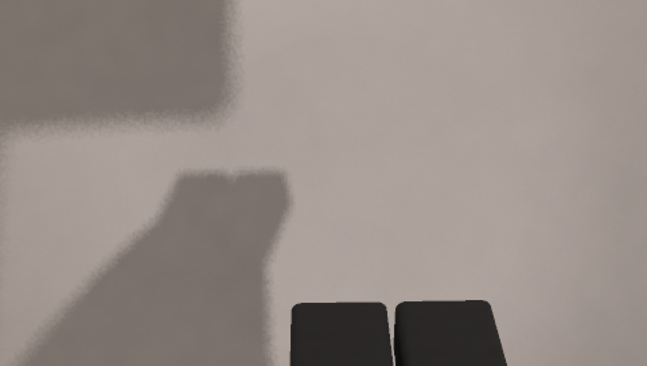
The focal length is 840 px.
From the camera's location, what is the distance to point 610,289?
0.166 meters

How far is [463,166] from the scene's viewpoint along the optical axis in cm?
17.8

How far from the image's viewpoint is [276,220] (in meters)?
0.171

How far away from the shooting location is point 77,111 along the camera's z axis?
6.55 inches

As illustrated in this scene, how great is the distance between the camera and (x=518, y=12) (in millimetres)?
184

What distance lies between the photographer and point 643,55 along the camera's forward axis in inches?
6.81
